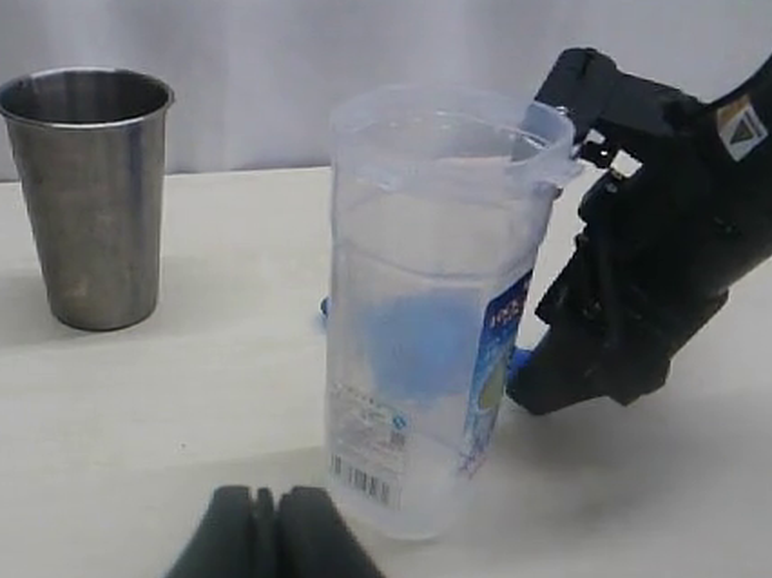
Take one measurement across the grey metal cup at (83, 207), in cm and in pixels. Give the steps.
Real span ~ 14.1 cm
Opposite edges: (83, 69), (83, 328)
Span in the image = 328 - 69 = 259 px
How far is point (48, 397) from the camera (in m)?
0.443
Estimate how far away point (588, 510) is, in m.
0.386
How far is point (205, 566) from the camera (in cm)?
9.0
